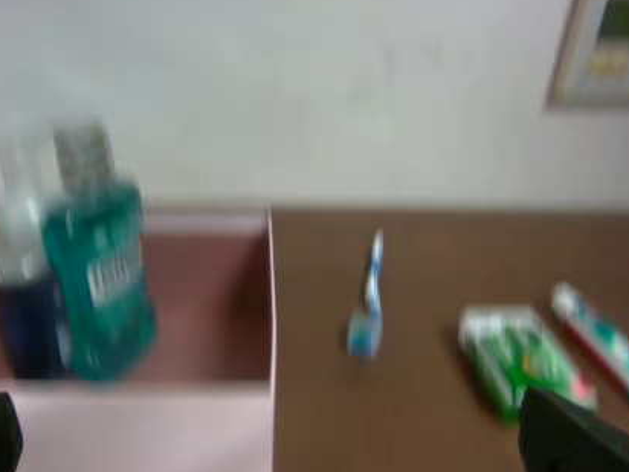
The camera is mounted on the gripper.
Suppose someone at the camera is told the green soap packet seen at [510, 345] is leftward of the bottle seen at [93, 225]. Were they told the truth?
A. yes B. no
B. no
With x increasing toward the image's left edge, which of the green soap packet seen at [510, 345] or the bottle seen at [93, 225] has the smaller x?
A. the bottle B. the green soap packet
B. the green soap packet
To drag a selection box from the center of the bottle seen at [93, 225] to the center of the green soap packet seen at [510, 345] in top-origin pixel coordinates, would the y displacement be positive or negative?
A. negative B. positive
B. positive
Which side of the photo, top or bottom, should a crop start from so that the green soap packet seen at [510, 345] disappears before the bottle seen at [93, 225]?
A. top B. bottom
B. bottom
